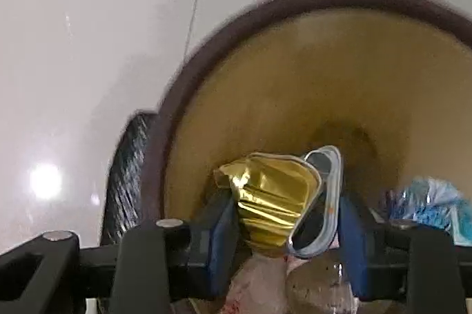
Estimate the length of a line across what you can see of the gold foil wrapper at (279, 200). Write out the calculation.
Actual span ≈ 2.6 cm
Edges: (254, 153), (294, 229)
Span in pixels = √((294 − 254)² + (229 − 153)²) = 86 px
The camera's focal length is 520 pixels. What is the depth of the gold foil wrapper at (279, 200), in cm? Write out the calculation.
Distance from the camera = focal length × actual span ÷ span in pixels = 520 × 2.6 ÷ 86 = 15.7 cm
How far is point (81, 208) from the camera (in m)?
0.703
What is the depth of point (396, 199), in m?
0.388
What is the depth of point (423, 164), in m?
0.423
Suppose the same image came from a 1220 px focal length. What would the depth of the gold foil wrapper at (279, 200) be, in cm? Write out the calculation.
Distance from the camera = focal length × actual span ÷ span in pixels = 1220 × 2.6 ÷ 86 = 36.9 cm
